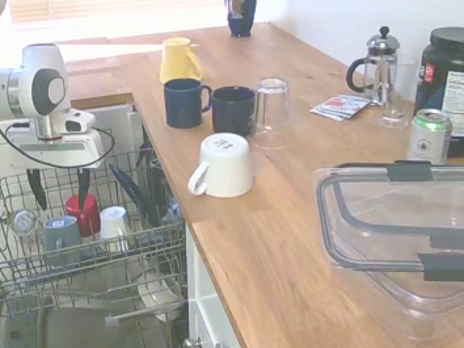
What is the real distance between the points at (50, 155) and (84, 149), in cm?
7.6
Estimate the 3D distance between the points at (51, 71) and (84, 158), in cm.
19.9
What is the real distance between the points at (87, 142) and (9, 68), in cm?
21.1
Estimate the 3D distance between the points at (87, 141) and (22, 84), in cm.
18.9
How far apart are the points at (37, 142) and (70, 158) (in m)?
0.08
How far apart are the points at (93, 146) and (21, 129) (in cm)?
16.3
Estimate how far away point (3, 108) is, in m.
0.92
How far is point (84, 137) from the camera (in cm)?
102.2
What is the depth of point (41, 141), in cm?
105.3
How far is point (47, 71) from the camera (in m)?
0.93
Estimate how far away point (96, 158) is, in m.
1.03
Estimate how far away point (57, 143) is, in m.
1.05
